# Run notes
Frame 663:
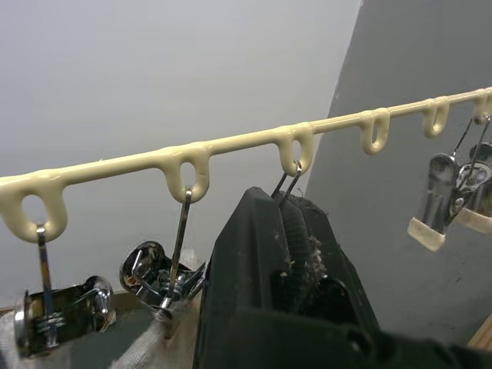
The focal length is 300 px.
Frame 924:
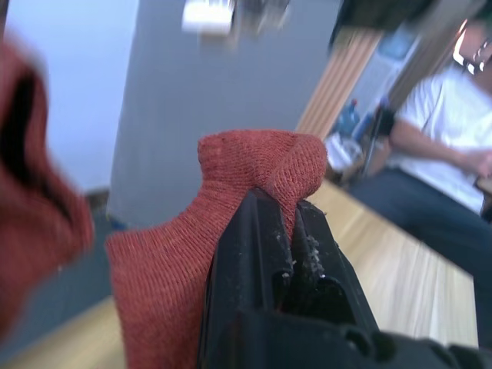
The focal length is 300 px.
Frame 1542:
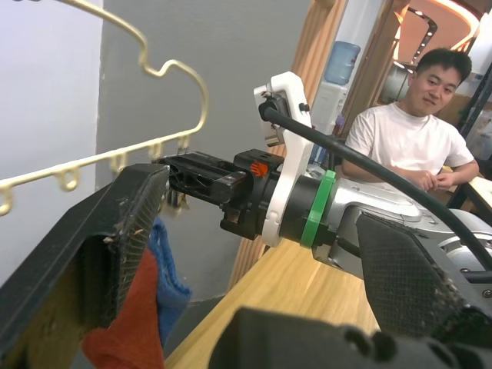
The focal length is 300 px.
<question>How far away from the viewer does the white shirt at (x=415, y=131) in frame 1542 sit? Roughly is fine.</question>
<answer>Somewhere near 1.13 m.</answer>
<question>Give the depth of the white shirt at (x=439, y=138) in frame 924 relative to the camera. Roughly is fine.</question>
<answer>Close to 1.04 m.</answer>
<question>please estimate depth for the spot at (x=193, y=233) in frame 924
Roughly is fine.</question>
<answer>It's 0.10 m away.</answer>
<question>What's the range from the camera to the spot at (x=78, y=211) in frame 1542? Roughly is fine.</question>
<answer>Estimated at 0.07 m.</answer>
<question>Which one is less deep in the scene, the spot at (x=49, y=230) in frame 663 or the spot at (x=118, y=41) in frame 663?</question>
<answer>The spot at (x=49, y=230) in frame 663, by the look of it.</answer>
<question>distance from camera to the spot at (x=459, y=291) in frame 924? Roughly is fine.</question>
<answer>It's about 0.39 m away.</answer>
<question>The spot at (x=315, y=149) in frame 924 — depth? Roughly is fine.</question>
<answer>0.10 m.</answer>
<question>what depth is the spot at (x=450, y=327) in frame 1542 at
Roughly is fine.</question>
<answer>It's roughly 0.06 m from the lens.</answer>
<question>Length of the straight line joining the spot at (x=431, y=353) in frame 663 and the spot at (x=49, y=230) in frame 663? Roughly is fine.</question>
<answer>Straight line: 0.10 m.</answer>
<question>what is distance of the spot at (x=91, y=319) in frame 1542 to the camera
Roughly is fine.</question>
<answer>Close to 0.07 m.</answer>
